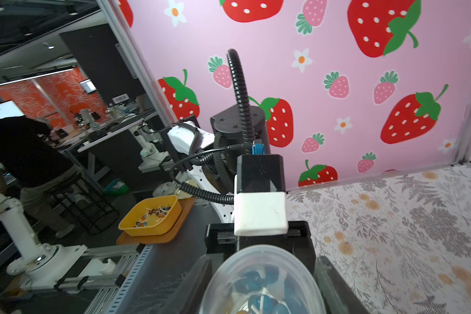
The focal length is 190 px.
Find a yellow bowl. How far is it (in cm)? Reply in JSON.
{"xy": [155, 228], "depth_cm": 72.7}
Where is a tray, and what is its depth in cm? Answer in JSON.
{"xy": [125, 238], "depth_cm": 80.0}
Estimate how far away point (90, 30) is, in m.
0.613
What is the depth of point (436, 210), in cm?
55.6
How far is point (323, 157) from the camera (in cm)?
75.1
